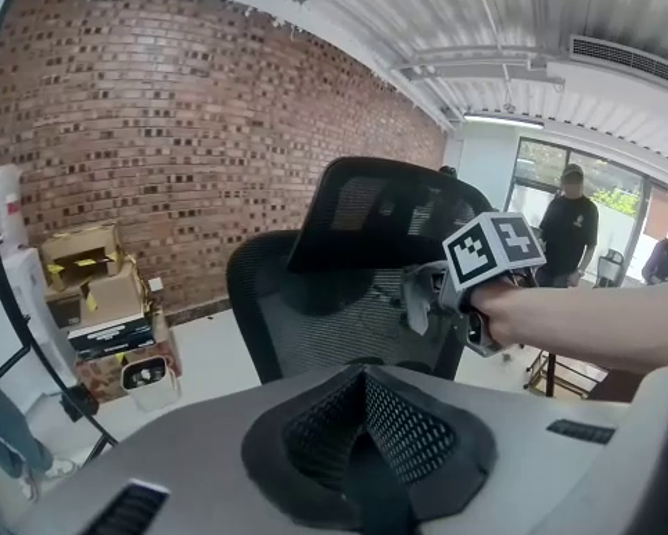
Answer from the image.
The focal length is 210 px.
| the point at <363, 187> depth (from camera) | 19.6 cm |
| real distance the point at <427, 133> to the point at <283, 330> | 274.5 cm |
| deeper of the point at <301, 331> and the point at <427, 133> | The point at <427, 133> |
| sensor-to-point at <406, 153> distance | 198.0 cm |
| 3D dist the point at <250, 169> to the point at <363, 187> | 122.0 cm |
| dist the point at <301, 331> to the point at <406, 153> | 231.2 cm |
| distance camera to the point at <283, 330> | 26.5 cm |
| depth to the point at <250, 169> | 116.7 cm |
